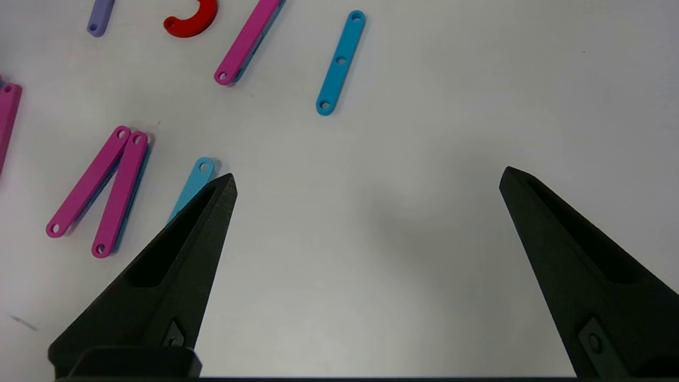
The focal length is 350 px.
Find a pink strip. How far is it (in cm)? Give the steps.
Position in the image: (138, 144)
Endpoints: (100, 257), (141, 132)
Apparent size = √((141 − 100)² + (257 − 132)²) = 132 px
True size ≈ 12.9 cm
Depth = focal length × true size ÷ apparent size = 350 × 12.9 ÷ 132 = 34.2 cm
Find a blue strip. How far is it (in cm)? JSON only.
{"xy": [331, 89], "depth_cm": 33.6}
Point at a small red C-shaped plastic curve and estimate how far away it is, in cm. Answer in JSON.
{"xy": [182, 28], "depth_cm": 37.8}
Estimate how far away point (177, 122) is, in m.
0.36
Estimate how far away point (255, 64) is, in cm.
36.4
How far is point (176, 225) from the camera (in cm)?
9.8
